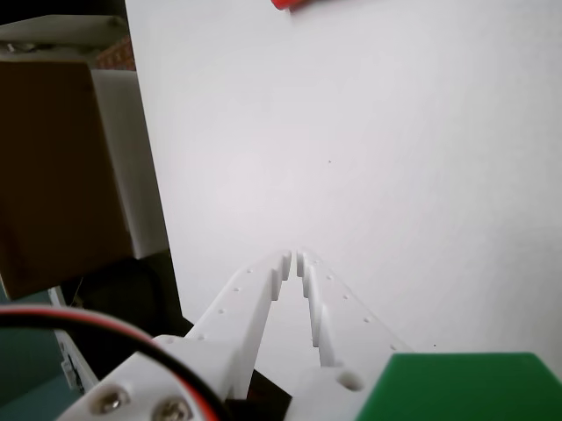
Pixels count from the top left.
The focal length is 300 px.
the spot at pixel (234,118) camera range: 32.0 centimeters.
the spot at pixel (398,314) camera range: 25.0 centimeters.
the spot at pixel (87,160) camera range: 69.9 centimeters.
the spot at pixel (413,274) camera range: 23.0 centimeters.
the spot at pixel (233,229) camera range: 38.5 centimeters.
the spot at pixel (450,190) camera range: 19.3 centimeters.
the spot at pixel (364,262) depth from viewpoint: 25.7 centimeters.
